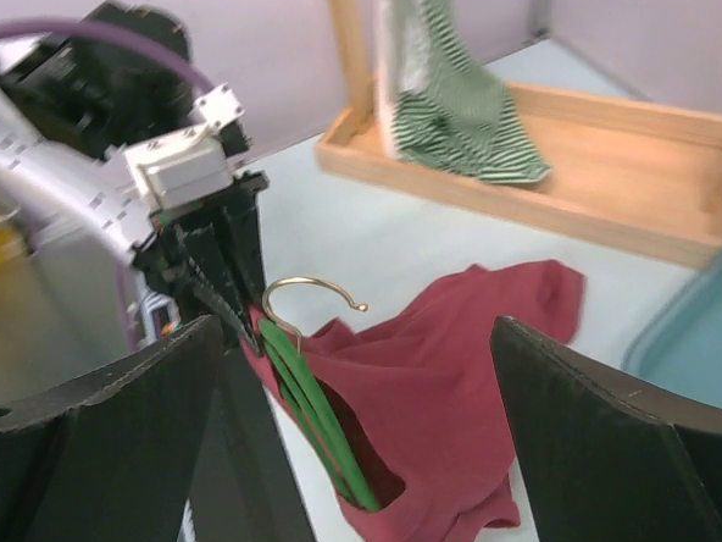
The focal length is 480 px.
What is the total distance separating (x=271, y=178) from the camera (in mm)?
796

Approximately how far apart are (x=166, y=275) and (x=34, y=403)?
29.0 cm

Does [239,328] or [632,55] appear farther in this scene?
[632,55]

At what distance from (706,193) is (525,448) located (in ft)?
2.172

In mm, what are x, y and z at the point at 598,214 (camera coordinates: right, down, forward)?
(293, -70, 586)

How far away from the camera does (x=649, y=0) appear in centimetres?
69.9

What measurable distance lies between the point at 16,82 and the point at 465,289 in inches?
17.68

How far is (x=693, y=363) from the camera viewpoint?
20.29 inches

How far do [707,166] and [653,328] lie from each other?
0.335 metres

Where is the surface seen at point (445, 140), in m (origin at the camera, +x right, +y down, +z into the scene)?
(0.119, -0.183, 0.667)

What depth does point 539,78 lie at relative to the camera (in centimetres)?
82.6

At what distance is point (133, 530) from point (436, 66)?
0.508 m

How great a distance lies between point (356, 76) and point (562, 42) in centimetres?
42.5

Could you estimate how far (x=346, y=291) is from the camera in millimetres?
646

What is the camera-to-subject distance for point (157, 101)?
0.306 metres

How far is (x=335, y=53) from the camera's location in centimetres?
81.5

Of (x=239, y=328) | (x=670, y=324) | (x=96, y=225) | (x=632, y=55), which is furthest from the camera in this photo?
(x=632, y=55)

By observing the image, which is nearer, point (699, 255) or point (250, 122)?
point (699, 255)

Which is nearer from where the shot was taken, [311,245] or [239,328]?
[239,328]

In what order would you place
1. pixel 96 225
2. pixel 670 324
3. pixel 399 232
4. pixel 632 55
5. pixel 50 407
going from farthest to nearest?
pixel 632 55, pixel 399 232, pixel 96 225, pixel 670 324, pixel 50 407

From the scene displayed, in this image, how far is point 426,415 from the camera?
48.6cm

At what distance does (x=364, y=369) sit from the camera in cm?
47.8

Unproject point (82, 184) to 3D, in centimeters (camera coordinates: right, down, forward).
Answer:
(-30.7, -9.5, 52.0)
